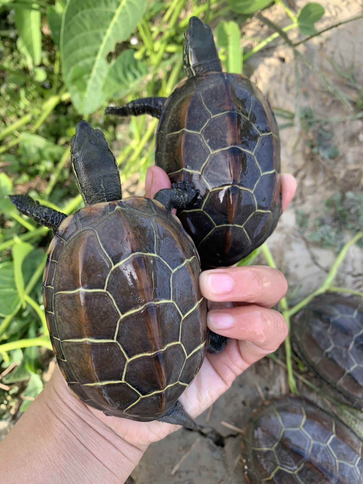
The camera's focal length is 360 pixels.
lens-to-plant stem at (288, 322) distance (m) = 0.316
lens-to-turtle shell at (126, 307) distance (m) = 0.154
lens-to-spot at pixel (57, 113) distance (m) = 0.338
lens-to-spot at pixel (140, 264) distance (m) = 0.155
